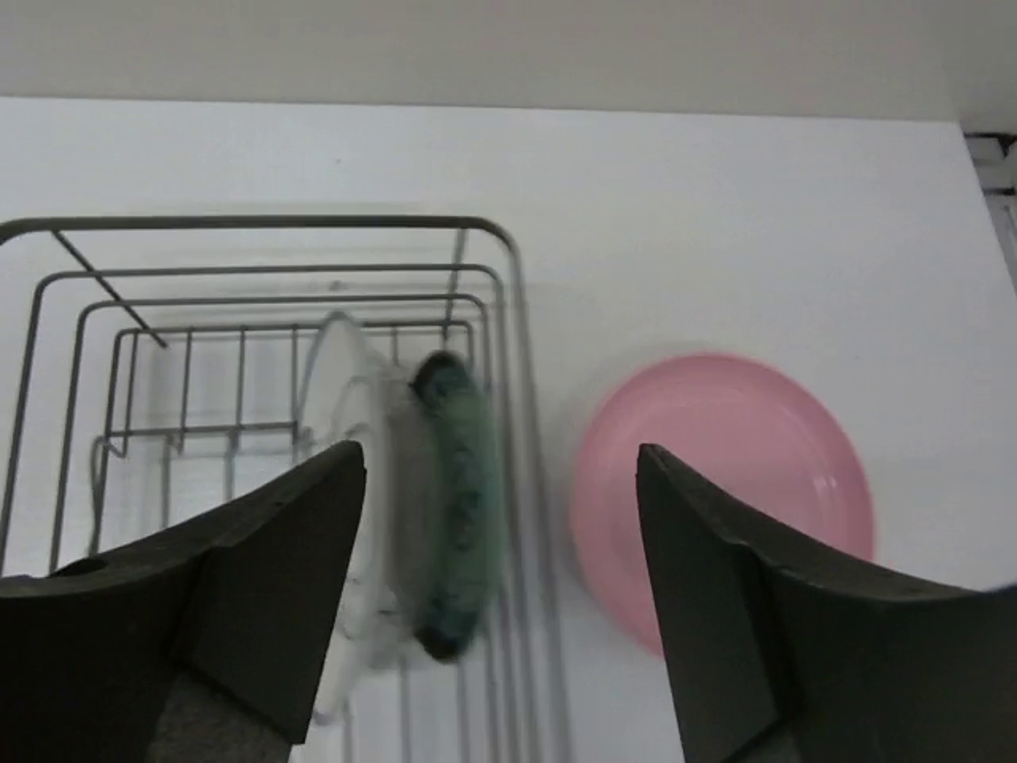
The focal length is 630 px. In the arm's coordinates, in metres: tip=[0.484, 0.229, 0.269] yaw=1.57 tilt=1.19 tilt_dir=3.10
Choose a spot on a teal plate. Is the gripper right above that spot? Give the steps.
Teal plate: at (467, 565)
Going straight down, the gripper lands at: (485, 506)
Gap right in the picture ≈ -0.006 m
Gap up in the picture ≈ -0.022 m
Picture right, in the arm's axes = (cos(yaw), sin(yaw)) = (cos(1.57), sin(1.57)) = (0.001, 1.000)
Picture up, in the arm's axes = (-sin(yaw), cos(yaw)) = (-1.000, 0.001)
Move = gap right · picture right + gap up · picture up = -0.006 · (0.001, 1.000) + (-0.022) · (-1.000, 0.001) = (0.022, -0.006) m
New position = tip + move = (0.484, 0.229) + (0.022, -0.006) = (0.506, 0.223) m
Distance to move = √(0.022² + (-0.006)²) = 0.023 m
Lined up (within 0.02 m)? 0.023 ≥ 0.02, so no
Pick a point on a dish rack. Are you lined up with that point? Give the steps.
Dish rack: at (156, 380)
Going straight down, the gripper lands at: (485, 506)
Gap right in the picture ≈ -0.201 m
Gap up in the picture ≈ 0.089 m
Picture right, in the arm's axes = (cos(yaw), sin(yaw)) = (cos(1.57), sin(1.57)) = (0.001, 1.000)
Picture up, in the arm's axes = (-sin(yaw), cos(yaw)) = (-1.000, 0.001)
Move = gap right · picture right + gap up · picture up = -0.201 · (0.001, 1.000) + 0.089 · (-1.000, 0.001) = (-0.089, -0.201) m
New position = tip + move = (0.484, 0.229) + (-0.089, -0.201) = (0.395, 0.028) m
Distance to move = √((-0.089)² + (-0.201)²) = 0.220 m
Lined up (within 0.02 m)? 0.220 ≥ 0.02, so no
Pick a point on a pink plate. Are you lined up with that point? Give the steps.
Pink plate: at (733, 417)
Going straight down, the gripper lands at: (485, 506)
Gap right in the picture ≈ 0.169 m
Gap up in the picture ≈ 0.077 m
Picture right, in the arm's axes = (cos(yaw), sin(yaw)) = (cos(1.57), sin(1.57)) = (0.001, 1.000)
Picture up, in the arm's axes = (-sin(yaw), cos(yaw)) = (-1.000, 0.001)
Move = gap right · picture right + gap up · picture up = 0.169 · (0.001, 1.000) + 0.077 · (-1.000, 0.001) = (-0.077, 0.169) m
New position = tip + move = (0.484, 0.229) + (-0.077, 0.169) = (0.407, 0.398) m
Distance to move = √((-0.077)² + 0.169²) = 0.186 m
Lined up (within 0.02 m)? 0.186 ≥ 0.02, so no
